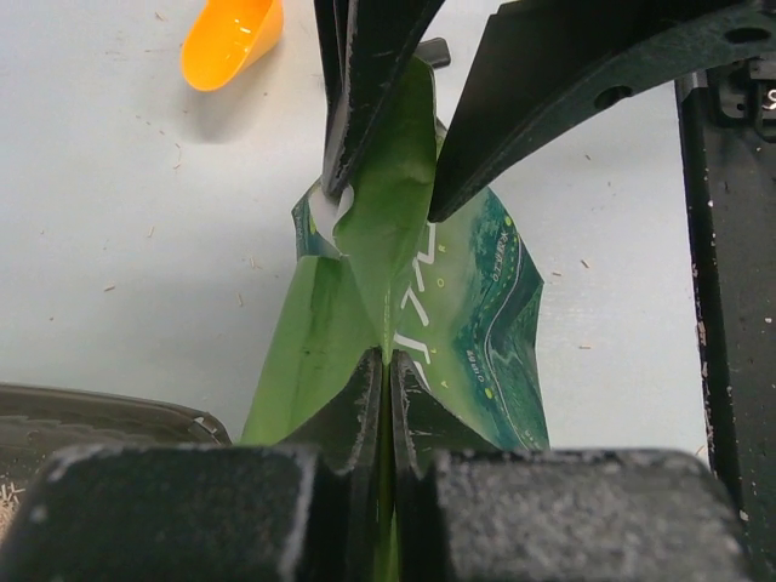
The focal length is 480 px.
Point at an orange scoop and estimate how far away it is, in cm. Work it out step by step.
Location: (235, 30)
Endpoints: (183, 45), (274, 45)
Size in the image = 274 - 183 = 91 px
Real size ≈ 6.9 cm
Depth = focal length · real size / size in the image = 480 · 6.9 / 91 = 36.4 cm
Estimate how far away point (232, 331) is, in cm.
34.8
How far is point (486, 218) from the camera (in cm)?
23.3
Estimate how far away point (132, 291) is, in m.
0.360
